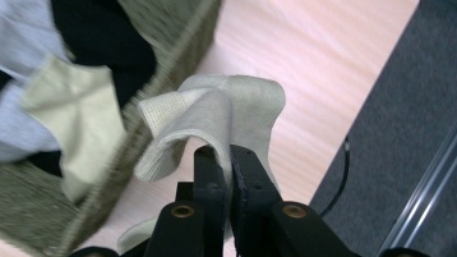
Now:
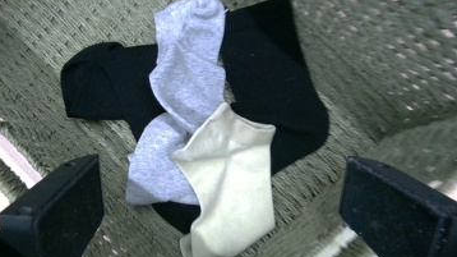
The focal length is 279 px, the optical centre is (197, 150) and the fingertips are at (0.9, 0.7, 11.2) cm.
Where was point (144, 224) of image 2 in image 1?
[30, 181]
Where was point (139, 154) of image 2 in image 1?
out of view
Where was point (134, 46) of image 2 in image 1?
out of view
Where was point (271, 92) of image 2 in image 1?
[100, 42]
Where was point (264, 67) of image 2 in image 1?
[90, 23]
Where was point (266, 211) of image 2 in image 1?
[122, 138]
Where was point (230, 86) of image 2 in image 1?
[69, 46]
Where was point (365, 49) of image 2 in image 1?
out of view
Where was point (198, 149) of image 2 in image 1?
[40, 96]
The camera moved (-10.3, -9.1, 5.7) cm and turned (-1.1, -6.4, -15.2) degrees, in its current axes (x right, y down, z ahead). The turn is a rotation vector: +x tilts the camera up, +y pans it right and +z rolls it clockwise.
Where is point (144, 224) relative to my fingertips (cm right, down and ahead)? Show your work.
In image 1: (30, 181)
Lens distortion: small
Corrected for the turn = (30, 181) rotated by (1.1, 6.4, 15.2) degrees = (68, 136)
Parallax in y = 136 − 224 = -88 px
Pixels from centre = 136 − 150 = -14 px
Depth = (focal length × move down − pixels from centre × move ahead) / parallax = (279 × (-9.1) − (-14) × 5.7) / (-88) = (-2538.9 − (-79.8)) / (-88) = -2459.1 / (-88) = 27.9 cm
Right of the camera = (x − centre x) × depth / focal length = (144 − 197) × 27.9 / 279 = -5.3 cm
Down from the camera = (y − centre y) × depth / focal length = (224 − 150) × 27.9 / 279 = 7.4 cm
Offset = (right, down, depth) − fingertips = (-5.3, 7.4, 27.9) − (0.9, 0.7, 11.2) = (-6.2, 6.7, 16.7) cm
Between the fingers? no
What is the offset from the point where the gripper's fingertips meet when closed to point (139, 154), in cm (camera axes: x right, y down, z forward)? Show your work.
In image 1: out of view, so can't triangulate
Depth ≈ 24.3 cm
Right of the camera = (x − centre x) × depth / focal length = (139 − 197) × 24.3 / 279 = -5.1 cm
Down from the camera = (y − centre y) × depth / focal length = (154 − 150) × 24.3 / 279 = 0.3 cm
Offset = (right, down, depth) − fingertips = (-5.1, 0.3, 24.3) − (0.9, 0.7, 11.2) = (-6.0, -0.4, 13.1) cm
Between the fingers? no
